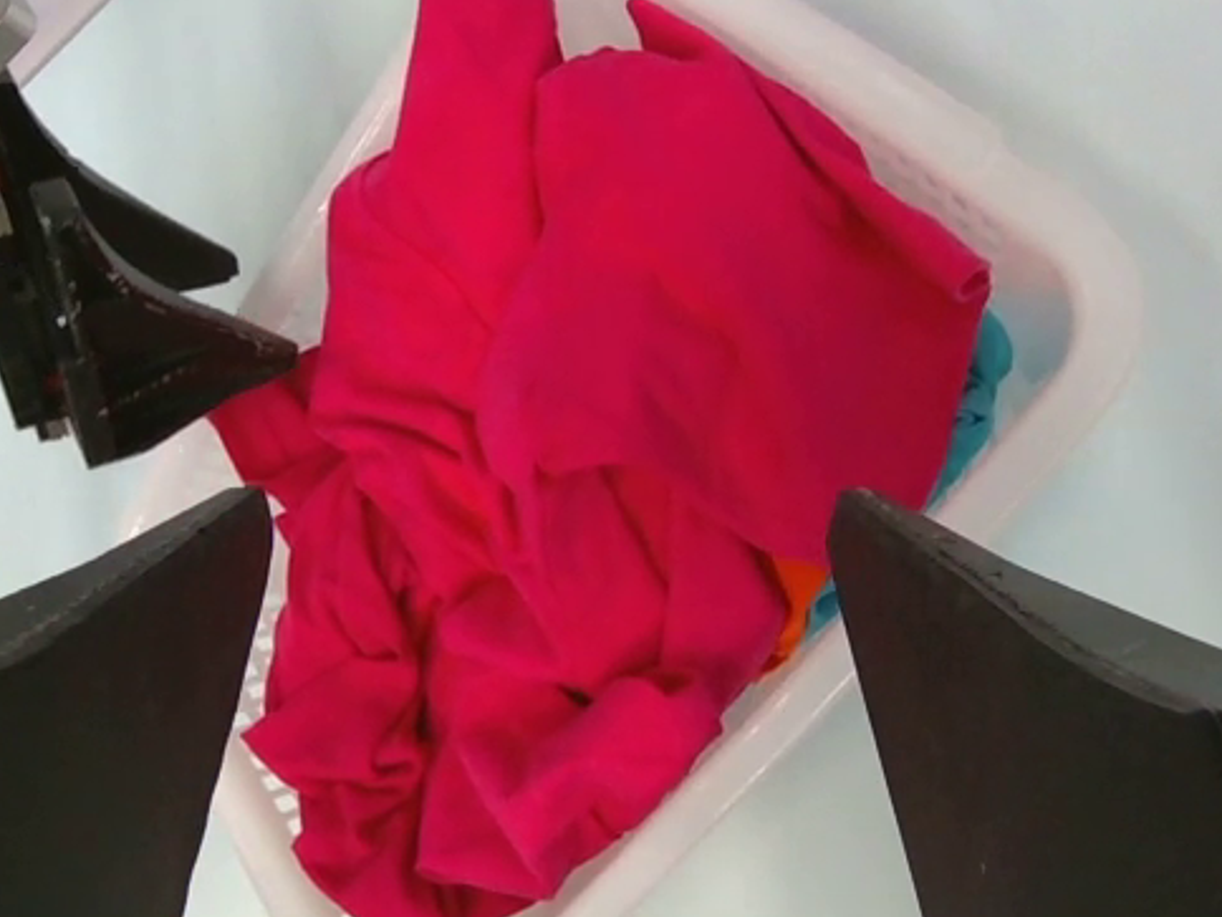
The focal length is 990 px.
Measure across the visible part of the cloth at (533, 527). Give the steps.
Physical size ≈ 31.8 cm
Endpoints: (344, 907), (760, 75)
Size in the image = √((760 - 344)² + (907 - 75)²) = 930 px
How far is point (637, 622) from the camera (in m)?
0.287
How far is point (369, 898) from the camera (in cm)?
35.5
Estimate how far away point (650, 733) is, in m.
0.277
